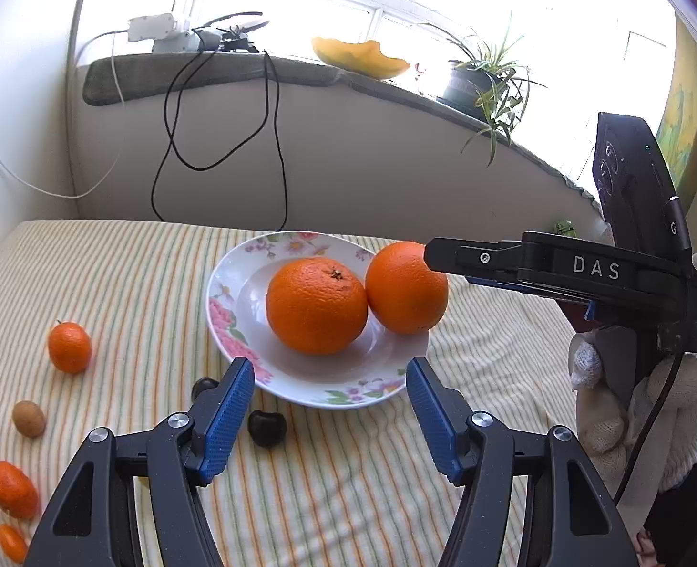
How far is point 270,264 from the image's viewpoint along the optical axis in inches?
9.85

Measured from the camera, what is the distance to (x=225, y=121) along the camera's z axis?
364mm

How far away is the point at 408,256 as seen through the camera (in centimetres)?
20.5

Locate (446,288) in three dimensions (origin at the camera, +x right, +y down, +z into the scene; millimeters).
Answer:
(71, 4, 204)

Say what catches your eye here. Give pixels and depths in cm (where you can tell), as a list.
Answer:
- kumquat [11, 542]
- mandarin [69, 347]
- striped cloth [146, 274]: 21.6 cm
- brown longan-like fruit [29, 418]

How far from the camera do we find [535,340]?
0.32 m

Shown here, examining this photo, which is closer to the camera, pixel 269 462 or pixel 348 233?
pixel 269 462

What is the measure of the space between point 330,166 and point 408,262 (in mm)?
331

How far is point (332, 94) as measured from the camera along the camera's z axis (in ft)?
1.25

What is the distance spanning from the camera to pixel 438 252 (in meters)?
0.16

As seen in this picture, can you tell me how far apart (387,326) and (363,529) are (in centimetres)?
14.1

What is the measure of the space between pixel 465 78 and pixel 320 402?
0.59 metres

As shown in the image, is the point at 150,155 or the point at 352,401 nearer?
the point at 352,401

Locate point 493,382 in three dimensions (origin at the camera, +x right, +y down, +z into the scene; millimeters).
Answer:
(140, 93, 246)

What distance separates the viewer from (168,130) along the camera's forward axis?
0.32m

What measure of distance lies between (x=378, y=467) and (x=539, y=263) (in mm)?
152

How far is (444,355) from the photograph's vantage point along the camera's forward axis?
25.5 cm

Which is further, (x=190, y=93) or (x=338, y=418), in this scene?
(x=190, y=93)
